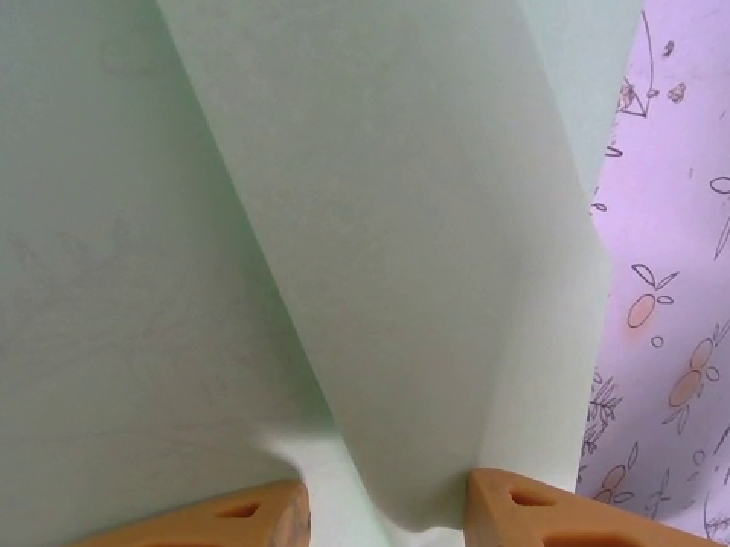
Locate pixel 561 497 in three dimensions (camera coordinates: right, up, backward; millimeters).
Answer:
(26, -30, -79)

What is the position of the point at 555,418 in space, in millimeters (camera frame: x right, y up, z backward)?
(35, -27, -110)

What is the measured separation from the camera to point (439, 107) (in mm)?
74

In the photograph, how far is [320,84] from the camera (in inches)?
2.61

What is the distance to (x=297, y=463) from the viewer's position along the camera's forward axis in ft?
0.293

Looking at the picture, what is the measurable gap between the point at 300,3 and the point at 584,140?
0.052 metres

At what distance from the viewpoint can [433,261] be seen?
3.22 inches

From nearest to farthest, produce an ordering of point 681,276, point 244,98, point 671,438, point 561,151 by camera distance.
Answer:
point 244,98
point 561,151
point 681,276
point 671,438

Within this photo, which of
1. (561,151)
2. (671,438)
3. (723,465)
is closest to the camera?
(561,151)

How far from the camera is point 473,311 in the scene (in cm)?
8.8

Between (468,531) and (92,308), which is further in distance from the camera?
(468,531)

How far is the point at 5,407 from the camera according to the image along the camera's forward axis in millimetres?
63

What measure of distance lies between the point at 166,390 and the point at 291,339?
17mm

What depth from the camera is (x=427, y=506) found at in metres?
0.102

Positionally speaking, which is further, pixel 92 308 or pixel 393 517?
pixel 393 517

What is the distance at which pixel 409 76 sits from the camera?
0.070m

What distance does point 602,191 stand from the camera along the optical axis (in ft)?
0.336

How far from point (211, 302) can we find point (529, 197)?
47 millimetres

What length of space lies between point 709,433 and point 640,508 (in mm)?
31

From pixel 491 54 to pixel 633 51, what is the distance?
32 mm

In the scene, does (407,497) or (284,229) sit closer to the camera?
(284,229)

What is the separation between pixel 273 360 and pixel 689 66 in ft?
0.280

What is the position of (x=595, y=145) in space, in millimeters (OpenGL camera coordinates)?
(37, 20, -96)
